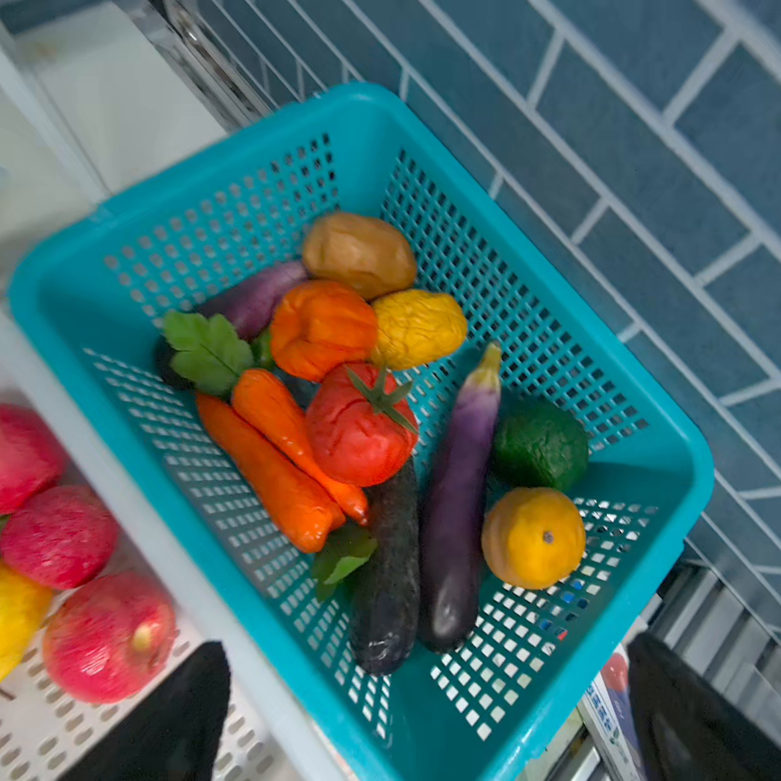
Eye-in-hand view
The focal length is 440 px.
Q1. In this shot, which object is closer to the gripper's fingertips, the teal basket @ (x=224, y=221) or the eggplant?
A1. the eggplant

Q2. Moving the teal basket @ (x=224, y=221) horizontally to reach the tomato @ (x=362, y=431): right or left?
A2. right

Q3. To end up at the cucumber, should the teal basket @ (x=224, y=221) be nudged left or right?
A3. right

